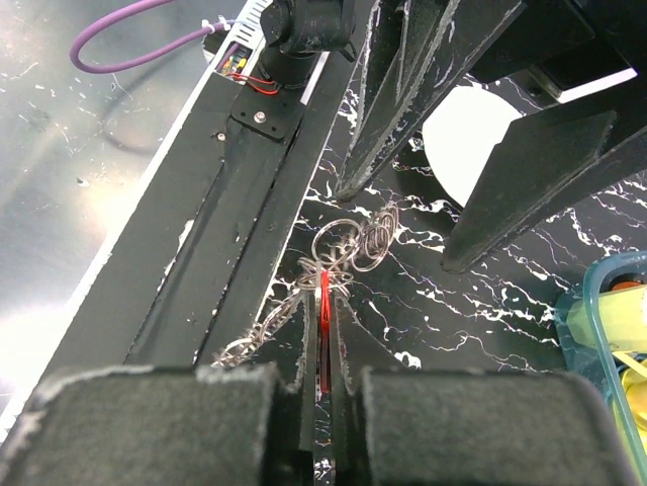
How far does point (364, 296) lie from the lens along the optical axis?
18.56 inches

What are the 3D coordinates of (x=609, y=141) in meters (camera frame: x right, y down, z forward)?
(0.090, -0.034, 0.125)

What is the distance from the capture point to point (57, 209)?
0.388 meters

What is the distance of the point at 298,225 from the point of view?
47.0 centimetres

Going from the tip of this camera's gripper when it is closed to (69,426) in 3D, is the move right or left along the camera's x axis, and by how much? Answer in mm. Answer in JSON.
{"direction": "left", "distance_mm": 19}

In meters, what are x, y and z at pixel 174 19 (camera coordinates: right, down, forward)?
(-0.192, -0.285, 0.491)

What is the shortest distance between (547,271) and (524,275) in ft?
0.153

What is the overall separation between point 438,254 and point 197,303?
1.007 ft

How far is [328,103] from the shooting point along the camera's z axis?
53.6cm

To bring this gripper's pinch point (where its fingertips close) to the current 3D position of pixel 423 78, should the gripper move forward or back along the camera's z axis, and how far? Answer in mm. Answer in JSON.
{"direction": "back", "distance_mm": 35}

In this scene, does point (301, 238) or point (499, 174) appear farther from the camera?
point (301, 238)

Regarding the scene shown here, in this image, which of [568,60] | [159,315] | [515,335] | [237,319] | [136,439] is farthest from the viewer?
[515,335]

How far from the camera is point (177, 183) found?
43.2 centimetres

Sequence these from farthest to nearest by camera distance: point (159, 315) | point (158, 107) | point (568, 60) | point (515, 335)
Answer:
point (515, 335) > point (158, 107) > point (159, 315) > point (568, 60)

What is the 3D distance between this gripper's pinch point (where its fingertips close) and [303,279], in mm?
306

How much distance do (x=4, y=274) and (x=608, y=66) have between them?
46.2cm

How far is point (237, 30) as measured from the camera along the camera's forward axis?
0.519 m

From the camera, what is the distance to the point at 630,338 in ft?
1.549

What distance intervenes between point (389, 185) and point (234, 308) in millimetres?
258

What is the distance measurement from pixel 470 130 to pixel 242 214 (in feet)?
1.191

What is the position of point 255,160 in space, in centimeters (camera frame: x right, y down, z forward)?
(-8.6, -10.3, 47.2)

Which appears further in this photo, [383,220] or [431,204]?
[431,204]

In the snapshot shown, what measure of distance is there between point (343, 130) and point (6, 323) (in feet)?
1.383

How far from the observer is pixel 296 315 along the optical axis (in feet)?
0.380

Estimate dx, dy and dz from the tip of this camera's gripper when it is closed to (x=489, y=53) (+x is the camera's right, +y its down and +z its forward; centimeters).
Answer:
(6.4, -9.4, 0.2)

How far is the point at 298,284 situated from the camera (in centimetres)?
45.1

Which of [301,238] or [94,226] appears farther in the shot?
[301,238]
